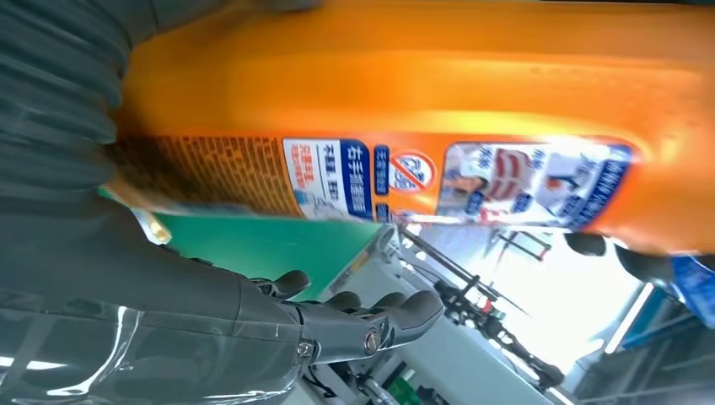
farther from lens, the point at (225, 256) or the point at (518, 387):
point at (518, 387)
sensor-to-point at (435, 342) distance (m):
1.46
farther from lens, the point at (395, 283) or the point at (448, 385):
point at (395, 283)
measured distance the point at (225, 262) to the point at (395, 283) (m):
1.28
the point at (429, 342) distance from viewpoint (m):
1.47
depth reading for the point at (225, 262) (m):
0.49
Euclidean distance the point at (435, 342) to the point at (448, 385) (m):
0.17
